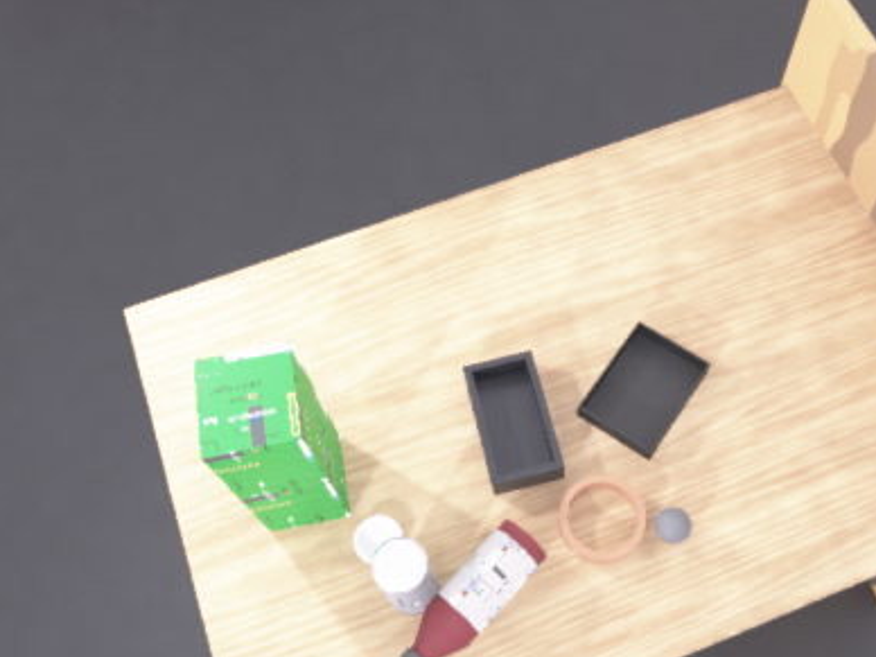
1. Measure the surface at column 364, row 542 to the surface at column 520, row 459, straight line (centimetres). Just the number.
19
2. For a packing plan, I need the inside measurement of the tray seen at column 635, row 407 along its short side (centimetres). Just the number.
9
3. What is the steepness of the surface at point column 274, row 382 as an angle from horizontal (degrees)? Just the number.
0
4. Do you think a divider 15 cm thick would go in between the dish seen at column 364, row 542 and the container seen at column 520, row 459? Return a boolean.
false
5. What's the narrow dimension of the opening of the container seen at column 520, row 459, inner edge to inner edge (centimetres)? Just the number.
6
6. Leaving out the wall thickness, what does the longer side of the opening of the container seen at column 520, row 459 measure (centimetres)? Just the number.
13
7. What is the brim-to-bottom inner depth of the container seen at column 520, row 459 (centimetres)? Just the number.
3
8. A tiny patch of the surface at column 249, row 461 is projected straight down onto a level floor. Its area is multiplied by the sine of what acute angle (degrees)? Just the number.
0
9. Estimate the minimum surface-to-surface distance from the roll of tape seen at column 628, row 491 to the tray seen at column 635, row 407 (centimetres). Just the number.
4
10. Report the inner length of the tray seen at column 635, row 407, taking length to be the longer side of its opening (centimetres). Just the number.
12
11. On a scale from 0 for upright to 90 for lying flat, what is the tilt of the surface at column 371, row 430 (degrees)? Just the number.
90
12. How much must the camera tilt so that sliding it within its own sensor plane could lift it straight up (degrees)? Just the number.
64
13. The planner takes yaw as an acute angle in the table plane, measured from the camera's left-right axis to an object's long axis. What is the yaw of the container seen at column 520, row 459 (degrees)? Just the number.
78
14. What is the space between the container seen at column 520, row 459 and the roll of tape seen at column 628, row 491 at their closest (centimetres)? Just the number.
2
